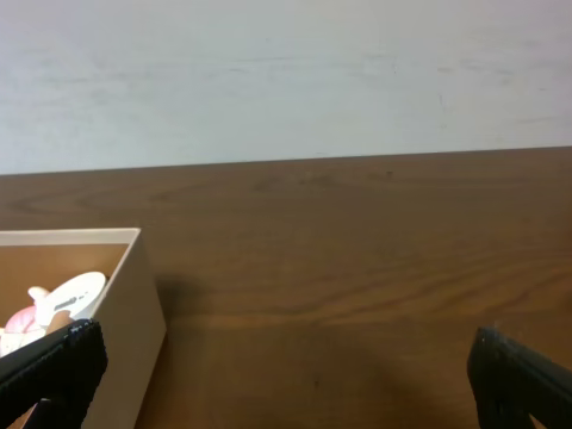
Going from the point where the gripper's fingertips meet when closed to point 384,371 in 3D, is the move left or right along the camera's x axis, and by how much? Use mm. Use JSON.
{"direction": "right", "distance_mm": 75}

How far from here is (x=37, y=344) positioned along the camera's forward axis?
0.261 feet

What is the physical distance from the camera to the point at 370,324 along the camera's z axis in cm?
32.8

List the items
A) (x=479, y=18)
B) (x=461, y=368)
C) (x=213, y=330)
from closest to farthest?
(x=461, y=368) < (x=213, y=330) < (x=479, y=18)

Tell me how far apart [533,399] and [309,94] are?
54.5cm

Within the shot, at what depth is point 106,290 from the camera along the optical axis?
0.713 ft

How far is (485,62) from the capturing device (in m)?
0.567

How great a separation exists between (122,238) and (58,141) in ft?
1.363

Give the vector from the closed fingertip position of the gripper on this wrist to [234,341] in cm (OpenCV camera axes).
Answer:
(-4.1, 7.0, 22.2)

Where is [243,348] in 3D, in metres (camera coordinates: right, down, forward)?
(-0.034, 0.107, 0.309)

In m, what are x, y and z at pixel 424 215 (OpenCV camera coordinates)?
(0.170, 0.001, 0.474)

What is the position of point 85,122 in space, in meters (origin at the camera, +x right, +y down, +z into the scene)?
(-0.298, -0.137, 0.567)

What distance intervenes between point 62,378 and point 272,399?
217mm

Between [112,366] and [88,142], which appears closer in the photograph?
[112,366]

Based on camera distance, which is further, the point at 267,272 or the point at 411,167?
the point at 411,167

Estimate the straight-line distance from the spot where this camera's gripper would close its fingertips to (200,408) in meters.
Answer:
0.207

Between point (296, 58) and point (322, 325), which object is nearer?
point (322, 325)

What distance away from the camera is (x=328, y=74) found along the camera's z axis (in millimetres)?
560

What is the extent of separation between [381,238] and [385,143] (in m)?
0.241

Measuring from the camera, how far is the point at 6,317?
323 mm

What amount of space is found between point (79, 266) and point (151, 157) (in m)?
0.356

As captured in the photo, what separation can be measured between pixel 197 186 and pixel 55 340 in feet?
1.607

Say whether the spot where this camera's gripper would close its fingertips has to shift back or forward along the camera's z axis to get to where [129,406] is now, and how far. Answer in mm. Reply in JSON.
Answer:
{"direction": "forward", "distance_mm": 147}

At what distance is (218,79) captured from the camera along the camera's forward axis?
0.553m

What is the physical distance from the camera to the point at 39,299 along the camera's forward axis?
0.267 m

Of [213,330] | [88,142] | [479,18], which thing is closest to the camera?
[213,330]

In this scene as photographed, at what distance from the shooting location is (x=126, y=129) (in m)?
0.578
